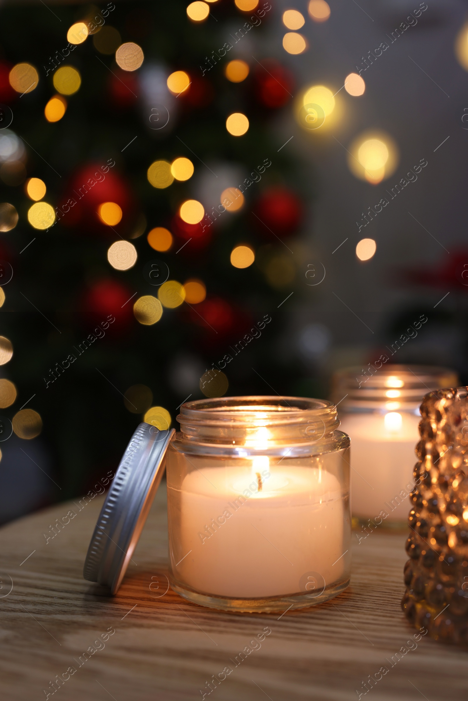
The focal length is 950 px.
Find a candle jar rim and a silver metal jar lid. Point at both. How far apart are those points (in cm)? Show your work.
Candle jar rim: at (257, 422), depth: about 37.7 cm
Silver metal jar lid: at (126, 506), depth: about 37.9 cm
Difference in the image plane: about 6.2 cm
Depth difference = 37.9 - 37.7 = 0.2 cm
Distance = sqrt(difference in the image plane^2 + depth difference^2) = sqrt(6.2^2 + 0.2^2) = 6.2 cm
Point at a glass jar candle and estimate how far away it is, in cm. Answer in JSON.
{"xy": [259, 504], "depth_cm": 36.7}
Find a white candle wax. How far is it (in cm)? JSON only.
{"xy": [259, 530], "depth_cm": 36.6}
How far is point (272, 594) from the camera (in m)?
0.368
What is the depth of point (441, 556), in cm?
34.8
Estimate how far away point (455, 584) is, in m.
0.344
